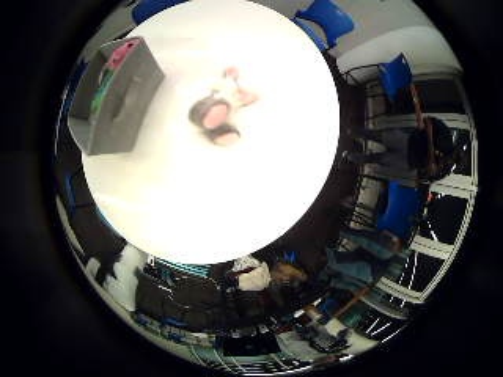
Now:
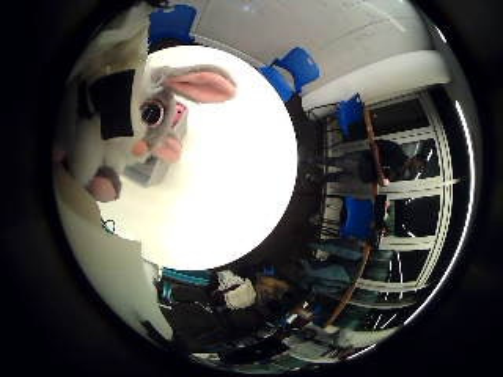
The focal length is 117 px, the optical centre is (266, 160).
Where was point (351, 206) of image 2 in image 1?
[394, 193]
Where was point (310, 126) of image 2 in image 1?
[347, 89]
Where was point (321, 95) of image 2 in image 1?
[359, 54]
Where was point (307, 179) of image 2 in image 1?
[344, 154]
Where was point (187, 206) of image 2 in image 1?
[165, 183]
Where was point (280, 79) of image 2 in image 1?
[308, 31]
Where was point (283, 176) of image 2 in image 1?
[320, 142]
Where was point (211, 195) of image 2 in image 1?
[197, 167]
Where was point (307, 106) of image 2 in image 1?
[344, 66]
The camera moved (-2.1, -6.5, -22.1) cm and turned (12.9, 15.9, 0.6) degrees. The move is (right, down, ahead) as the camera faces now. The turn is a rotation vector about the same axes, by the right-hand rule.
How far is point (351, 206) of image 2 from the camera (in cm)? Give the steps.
Same point in image 1: (394, 193)
Lens distortion: too large to triangulate
Depth ~ 106.5 cm
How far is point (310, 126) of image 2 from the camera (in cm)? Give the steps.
Same point in image 1: (347, 89)
Lens distortion: too large to triangulate
Depth ~ 235.0 cm
